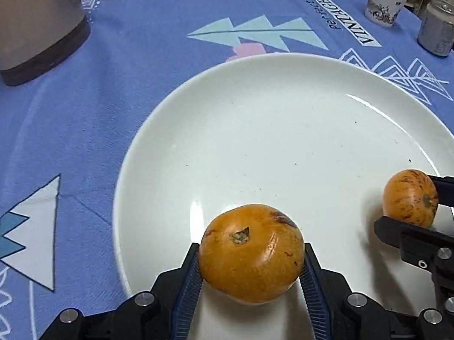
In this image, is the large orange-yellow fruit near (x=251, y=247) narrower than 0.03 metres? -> no
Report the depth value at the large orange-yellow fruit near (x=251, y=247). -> 0.096 metres
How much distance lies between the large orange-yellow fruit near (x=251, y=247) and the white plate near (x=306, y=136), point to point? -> 0.120 metres
